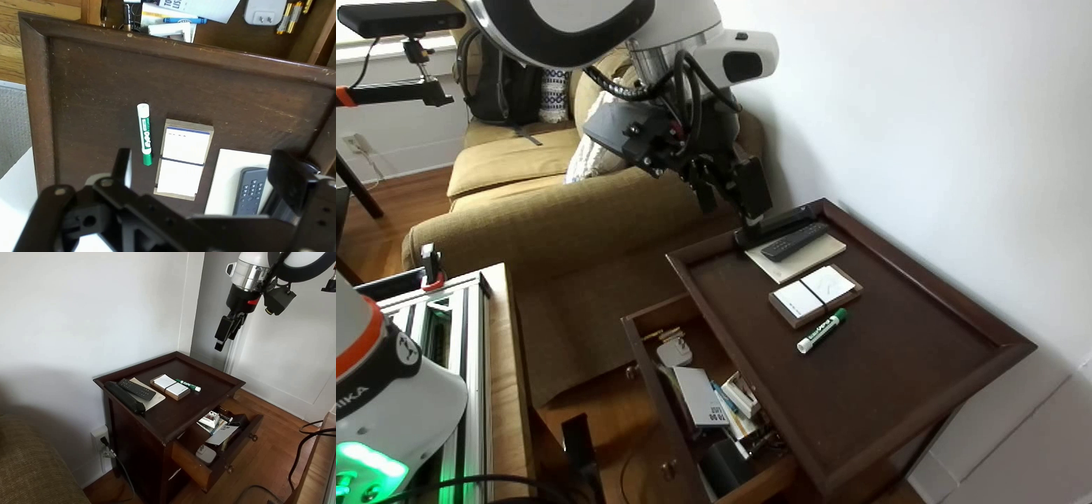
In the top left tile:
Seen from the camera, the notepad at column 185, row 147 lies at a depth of 44 cm.
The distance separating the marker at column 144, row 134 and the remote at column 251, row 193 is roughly 21 cm.
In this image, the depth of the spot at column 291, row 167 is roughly 14 cm.
